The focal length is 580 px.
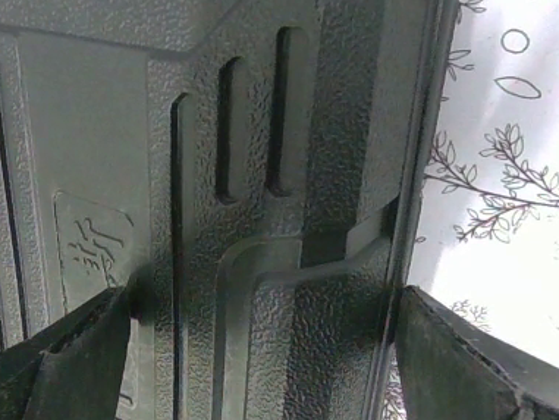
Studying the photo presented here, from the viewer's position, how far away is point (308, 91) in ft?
0.34

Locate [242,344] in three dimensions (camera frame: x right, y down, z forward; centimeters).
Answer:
(-0.8, 3.0, 12.6)

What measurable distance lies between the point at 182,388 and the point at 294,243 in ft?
0.18

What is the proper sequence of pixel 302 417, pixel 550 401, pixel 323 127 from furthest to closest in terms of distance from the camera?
pixel 302 417
pixel 323 127
pixel 550 401

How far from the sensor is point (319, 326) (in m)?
0.12

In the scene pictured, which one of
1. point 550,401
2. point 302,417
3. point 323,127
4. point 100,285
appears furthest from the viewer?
point 100,285

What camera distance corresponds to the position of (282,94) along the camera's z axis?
0.349 feet

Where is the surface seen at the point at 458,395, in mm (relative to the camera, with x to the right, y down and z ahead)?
(24, 25, 78)

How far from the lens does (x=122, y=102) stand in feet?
0.41

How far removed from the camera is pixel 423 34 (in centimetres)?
11.0

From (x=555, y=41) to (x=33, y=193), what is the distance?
0.14m

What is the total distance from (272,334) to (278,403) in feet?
0.06

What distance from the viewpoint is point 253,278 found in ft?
0.39

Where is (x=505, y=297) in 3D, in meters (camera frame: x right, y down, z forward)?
(0.064, 0.025, 0.164)

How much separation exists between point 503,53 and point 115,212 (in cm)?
10.4

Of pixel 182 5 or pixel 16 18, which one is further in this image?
pixel 16 18

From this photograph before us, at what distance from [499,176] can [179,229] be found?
0.09 m

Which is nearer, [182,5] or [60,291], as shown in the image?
[182,5]

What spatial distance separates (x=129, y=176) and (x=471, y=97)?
3.55 inches

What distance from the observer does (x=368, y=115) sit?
10.4 cm

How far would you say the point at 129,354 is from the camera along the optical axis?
95mm

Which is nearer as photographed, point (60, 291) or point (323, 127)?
point (323, 127)

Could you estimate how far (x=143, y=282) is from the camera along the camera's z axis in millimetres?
140
